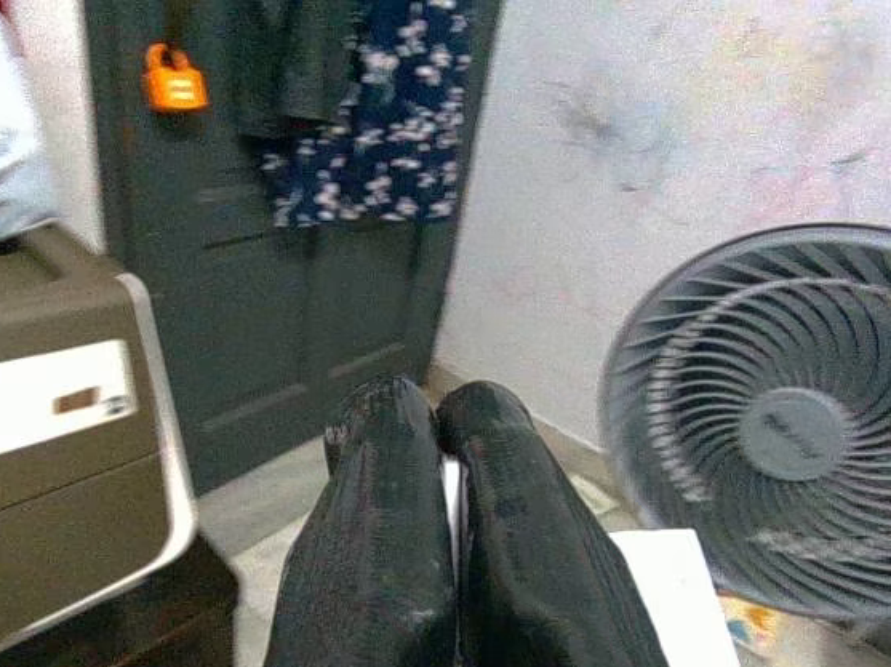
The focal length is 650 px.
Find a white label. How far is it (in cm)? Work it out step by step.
Location: (7, 407)
Edge pixels: (25, 357), (42, 440)
Size in the image = sqrt((42 - 25)^2 + (440 - 357)^2) = 85 px
Physical size: about 5.1 cm
Distance from the camera = focal length * physical size / size in the image = 650 * 5.1 / 85 = 39.0 cm
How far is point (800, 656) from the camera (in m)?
1.085
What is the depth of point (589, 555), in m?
0.062
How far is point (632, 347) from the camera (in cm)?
48.3
